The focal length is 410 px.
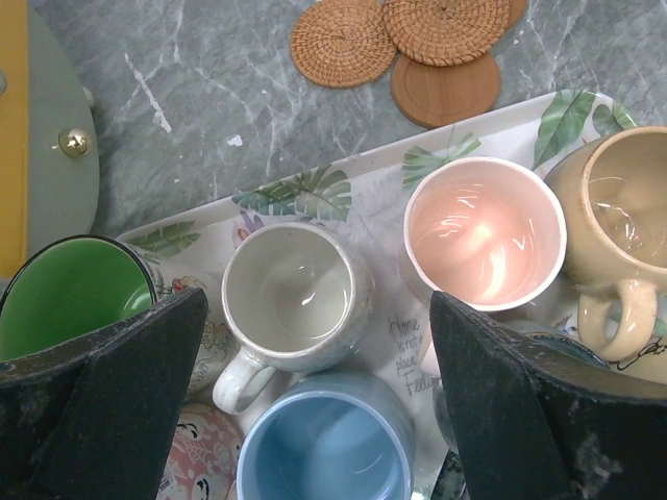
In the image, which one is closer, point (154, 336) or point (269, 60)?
point (154, 336)

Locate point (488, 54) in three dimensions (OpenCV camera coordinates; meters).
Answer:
(0.133, -0.169, 0.344)

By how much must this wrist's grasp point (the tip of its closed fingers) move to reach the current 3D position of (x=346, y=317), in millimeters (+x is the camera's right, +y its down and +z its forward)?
(6, 16, 74)

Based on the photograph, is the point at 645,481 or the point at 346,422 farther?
the point at 346,422

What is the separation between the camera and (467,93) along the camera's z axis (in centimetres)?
34.0

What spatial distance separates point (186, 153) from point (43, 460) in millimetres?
333

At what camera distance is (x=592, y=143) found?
238mm

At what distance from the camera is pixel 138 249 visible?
23.6 centimetres

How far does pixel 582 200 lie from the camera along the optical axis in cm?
22.1

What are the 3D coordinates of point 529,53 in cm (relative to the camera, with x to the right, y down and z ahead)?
(17.0, -17.1, 34.7)

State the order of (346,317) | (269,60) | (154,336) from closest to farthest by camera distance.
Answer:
1. (154,336)
2. (346,317)
3. (269,60)

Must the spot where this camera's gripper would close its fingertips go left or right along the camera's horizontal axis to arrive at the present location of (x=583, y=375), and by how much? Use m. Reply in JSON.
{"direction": "right", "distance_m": 0.045}

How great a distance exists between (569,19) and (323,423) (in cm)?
39.1

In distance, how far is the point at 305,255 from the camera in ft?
0.946

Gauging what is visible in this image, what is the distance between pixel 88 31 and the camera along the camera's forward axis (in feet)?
1.349

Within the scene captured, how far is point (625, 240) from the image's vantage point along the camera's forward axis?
288 millimetres

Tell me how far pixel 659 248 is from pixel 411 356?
18.1cm

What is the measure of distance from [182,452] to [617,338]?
9.68 inches

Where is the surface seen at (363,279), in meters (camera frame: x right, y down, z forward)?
(0.018, 0.015, 0.237)

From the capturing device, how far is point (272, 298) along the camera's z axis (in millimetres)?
299

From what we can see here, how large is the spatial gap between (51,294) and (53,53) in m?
0.203

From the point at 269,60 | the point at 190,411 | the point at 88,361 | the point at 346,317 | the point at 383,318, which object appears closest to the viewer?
the point at 88,361

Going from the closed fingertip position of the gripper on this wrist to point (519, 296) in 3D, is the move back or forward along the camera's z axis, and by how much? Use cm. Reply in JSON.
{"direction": "forward", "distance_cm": 6.9}

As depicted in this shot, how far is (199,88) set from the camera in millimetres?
380

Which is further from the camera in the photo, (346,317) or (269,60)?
(269,60)

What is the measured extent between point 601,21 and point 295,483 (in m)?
0.441

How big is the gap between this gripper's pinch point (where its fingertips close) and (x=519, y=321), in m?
0.148
